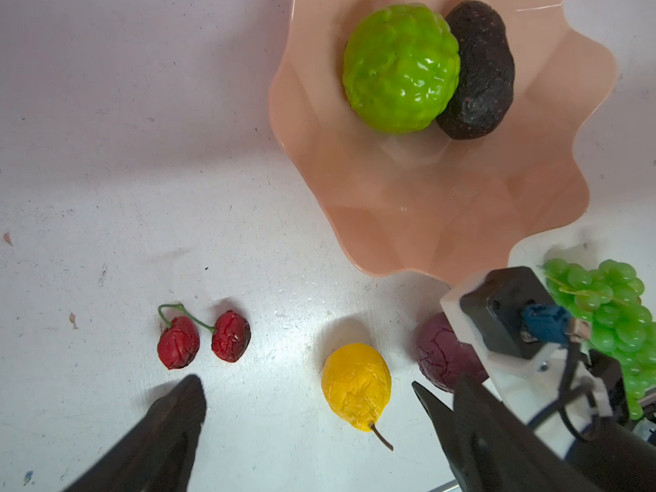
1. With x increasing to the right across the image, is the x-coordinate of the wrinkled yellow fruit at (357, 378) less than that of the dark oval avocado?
Yes
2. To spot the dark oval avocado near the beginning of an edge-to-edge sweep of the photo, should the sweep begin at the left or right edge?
Right
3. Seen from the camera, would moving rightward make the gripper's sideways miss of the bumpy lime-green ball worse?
No
